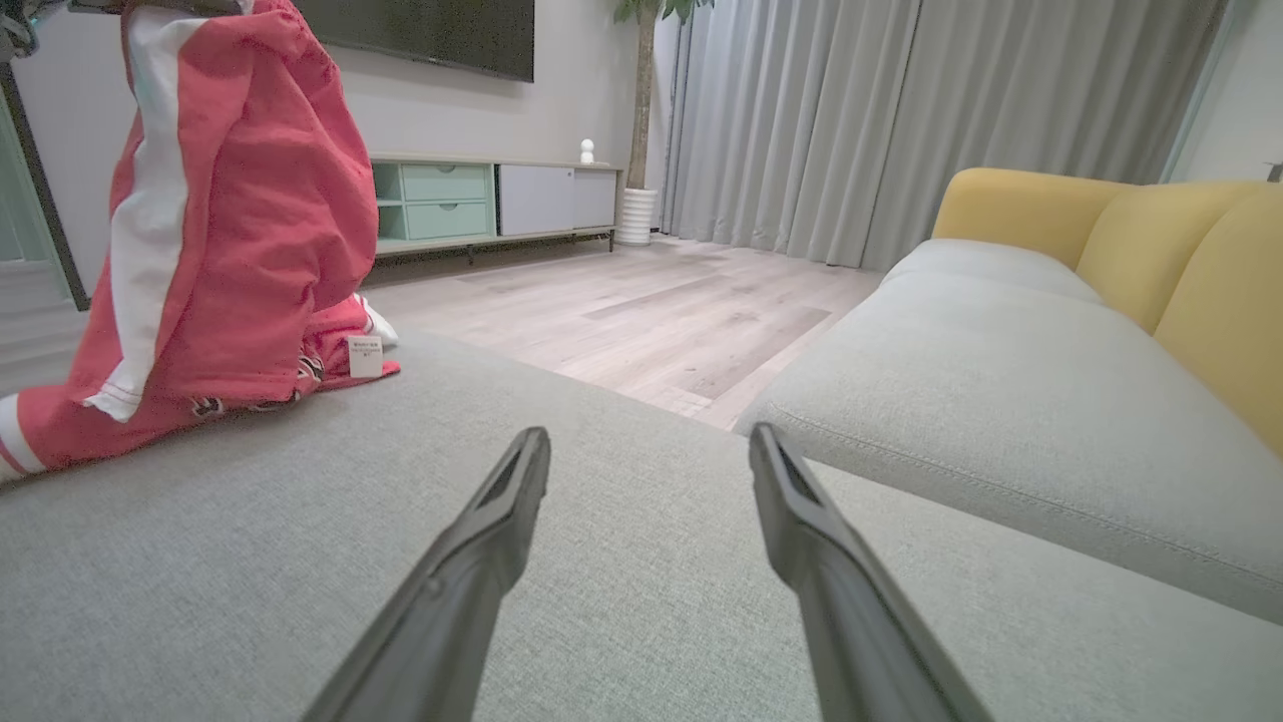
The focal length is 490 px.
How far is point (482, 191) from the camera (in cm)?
219.9
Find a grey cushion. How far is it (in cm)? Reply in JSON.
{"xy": [301, 583], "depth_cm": 21.5}
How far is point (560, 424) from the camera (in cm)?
36.5
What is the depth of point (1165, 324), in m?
1.05
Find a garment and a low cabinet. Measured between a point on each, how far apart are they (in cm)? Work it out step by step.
Garment: at (230, 200), depth ≈ 29.0 cm
Low cabinet: at (481, 200), depth ≈ 221.3 cm
Gap across the image ≈ 91.5 cm
Depth gap = 221.3 − 29.0 = 192.3 cm
Distance = √(gap across the image² + depth gap²) = √(91.5² + 192.3²) = 213.0 cm
